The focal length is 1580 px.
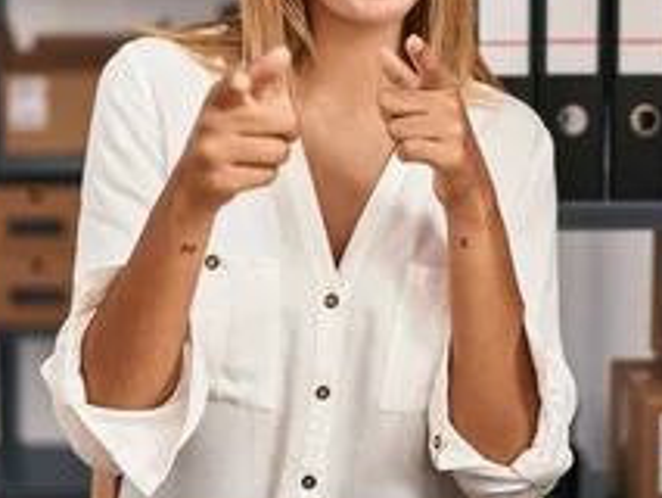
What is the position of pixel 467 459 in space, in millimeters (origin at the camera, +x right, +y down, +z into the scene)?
(118, 182, 1382)

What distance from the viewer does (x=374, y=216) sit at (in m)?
1.48

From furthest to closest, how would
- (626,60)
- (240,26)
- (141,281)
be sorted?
(626,60) → (240,26) → (141,281)

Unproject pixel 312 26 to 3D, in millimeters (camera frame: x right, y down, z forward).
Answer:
(-19, -226, 1597)

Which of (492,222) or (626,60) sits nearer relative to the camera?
(492,222)

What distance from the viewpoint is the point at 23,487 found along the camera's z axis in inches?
123

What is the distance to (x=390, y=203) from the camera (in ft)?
4.88

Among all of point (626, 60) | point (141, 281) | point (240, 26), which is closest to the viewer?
point (141, 281)

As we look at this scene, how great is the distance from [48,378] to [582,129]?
35.2 inches

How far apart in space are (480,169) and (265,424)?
0.35 m

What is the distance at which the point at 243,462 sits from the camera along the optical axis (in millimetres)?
1489

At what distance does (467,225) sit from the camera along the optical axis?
1.33 metres

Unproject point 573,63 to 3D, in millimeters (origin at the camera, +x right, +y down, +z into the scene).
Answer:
(306, -234, 1991)

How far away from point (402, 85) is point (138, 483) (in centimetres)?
42

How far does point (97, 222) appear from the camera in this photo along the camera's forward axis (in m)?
1.47

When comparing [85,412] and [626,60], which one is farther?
[626,60]

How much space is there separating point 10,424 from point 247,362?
6.43 ft

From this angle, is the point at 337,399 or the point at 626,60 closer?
the point at 337,399

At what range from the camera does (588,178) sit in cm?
202

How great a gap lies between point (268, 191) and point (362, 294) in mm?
135

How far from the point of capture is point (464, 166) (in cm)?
128

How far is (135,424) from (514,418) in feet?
1.08

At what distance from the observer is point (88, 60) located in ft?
9.51
